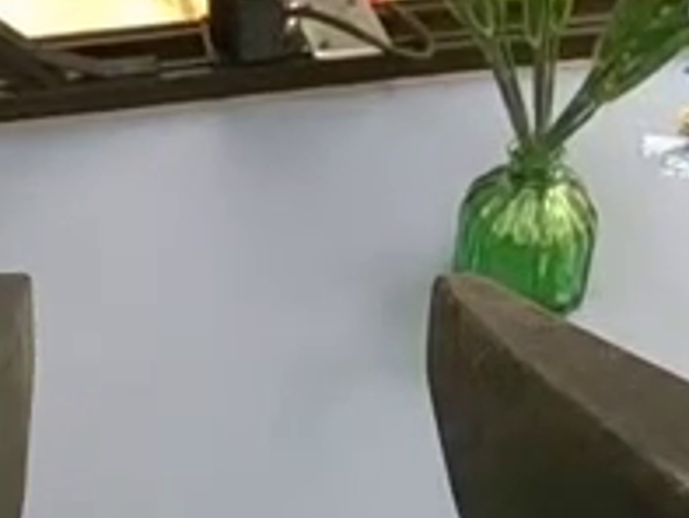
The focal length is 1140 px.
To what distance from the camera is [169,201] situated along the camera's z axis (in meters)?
0.637

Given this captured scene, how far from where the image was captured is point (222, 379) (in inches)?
21.03

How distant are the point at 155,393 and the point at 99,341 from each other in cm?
4.6

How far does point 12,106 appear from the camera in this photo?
0.691 meters

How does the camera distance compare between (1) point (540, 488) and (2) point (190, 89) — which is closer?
(1) point (540, 488)

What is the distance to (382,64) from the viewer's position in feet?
2.390

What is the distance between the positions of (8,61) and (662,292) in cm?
39.8

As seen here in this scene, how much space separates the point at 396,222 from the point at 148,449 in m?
0.197

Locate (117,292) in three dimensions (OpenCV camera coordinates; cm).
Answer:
(-11.8, 1.7, 57.7)

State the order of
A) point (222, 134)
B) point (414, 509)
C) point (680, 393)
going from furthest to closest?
point (222, 134)
point (414, 509)
point (680, 393)

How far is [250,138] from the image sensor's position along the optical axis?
0.684m

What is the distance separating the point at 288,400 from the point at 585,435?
0.448m

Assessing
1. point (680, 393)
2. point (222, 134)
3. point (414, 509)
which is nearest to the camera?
point (680, 393)

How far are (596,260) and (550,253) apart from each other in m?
0.069

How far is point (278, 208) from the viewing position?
63.4 cm

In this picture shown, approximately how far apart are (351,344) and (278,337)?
3.5 cm

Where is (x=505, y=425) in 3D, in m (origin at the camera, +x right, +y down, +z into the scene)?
(0.012, 0.013, 0.095)

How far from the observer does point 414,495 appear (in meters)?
0.490

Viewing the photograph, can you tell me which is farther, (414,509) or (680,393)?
(414,509)

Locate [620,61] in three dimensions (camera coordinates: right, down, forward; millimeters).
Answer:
(107, -80, 468)

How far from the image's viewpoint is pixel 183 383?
20.91 inches

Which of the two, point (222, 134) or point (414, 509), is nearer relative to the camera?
point (414, 509)

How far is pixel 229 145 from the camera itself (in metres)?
0.677
